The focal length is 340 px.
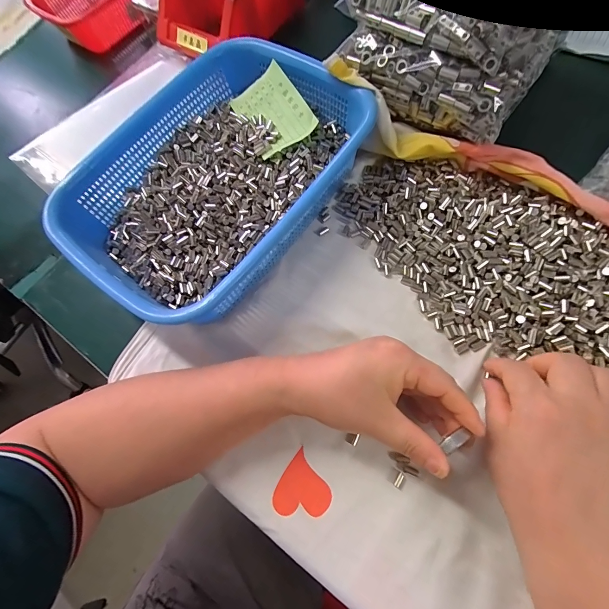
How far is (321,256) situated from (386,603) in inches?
10.80

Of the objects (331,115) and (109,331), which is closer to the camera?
(331,115)

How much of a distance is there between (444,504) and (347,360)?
133 mm

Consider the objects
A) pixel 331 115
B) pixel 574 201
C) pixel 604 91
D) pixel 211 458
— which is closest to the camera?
pixel 211 458

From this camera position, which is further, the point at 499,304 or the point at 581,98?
the point at 581,98

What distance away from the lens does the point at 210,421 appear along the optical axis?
233 millimetres

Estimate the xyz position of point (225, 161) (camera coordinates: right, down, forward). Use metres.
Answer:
(-0.081, -0.146, 0.345)

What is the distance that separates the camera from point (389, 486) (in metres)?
0.256

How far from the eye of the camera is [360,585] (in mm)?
236

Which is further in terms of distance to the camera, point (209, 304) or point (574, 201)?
point (574, 201)

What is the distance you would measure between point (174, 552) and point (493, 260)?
0.462 m

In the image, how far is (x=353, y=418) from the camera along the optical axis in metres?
0.214

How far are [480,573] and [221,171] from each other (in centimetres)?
39.6

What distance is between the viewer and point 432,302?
302 mm

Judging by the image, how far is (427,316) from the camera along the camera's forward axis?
0.300m

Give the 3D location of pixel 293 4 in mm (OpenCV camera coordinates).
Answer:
(-14, -389, 437)

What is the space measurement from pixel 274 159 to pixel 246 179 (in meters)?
0.034

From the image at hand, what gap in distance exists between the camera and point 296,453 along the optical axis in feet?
0.893

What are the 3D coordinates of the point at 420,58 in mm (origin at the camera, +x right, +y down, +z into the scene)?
(94, -200, 274)

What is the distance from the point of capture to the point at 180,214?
32.4 cm

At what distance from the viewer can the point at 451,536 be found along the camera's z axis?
240 mm

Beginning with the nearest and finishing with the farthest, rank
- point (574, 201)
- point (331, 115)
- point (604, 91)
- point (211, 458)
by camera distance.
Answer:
point (211, 458) < point (574, 201) < point (331, 115) < point (604, 91)

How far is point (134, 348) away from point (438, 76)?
34.8 centimetres
